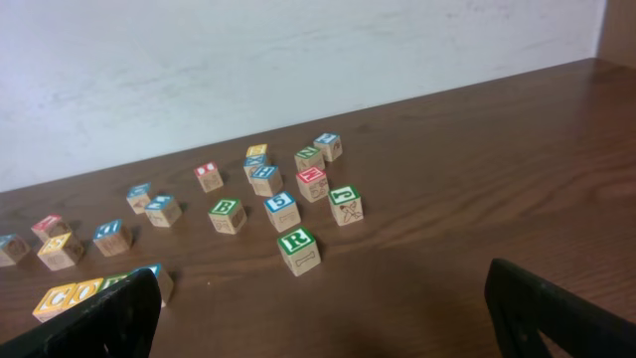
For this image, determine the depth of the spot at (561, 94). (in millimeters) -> Its depth is about 507 mm.
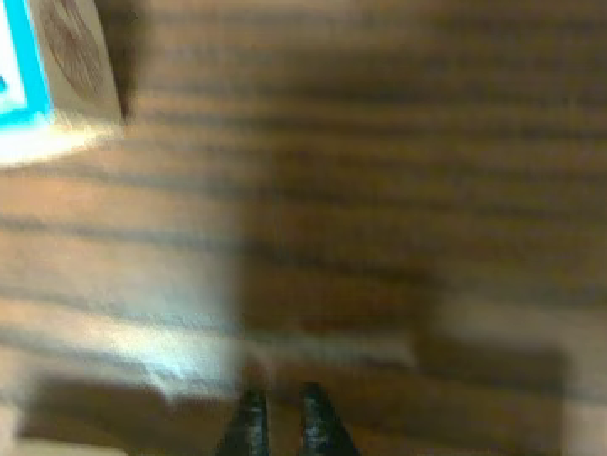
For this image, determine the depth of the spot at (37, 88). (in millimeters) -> Its depth is about 82 mm.
